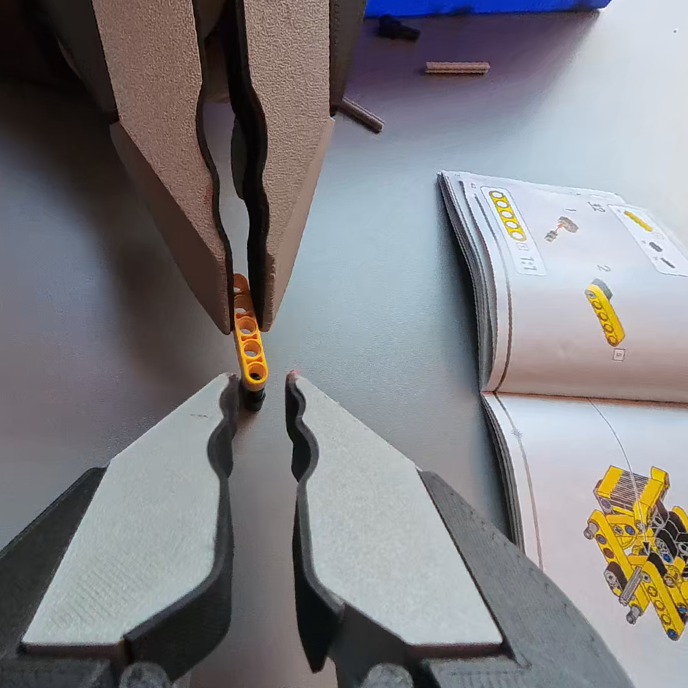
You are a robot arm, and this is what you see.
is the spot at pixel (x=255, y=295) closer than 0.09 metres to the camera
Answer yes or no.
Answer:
no
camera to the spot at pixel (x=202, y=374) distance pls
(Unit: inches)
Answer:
7
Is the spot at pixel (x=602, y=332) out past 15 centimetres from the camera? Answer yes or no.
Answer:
yes
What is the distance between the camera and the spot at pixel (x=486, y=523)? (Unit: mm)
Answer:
85
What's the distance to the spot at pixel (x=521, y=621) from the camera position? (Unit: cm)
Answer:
7
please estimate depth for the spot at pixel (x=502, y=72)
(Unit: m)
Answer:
0.32
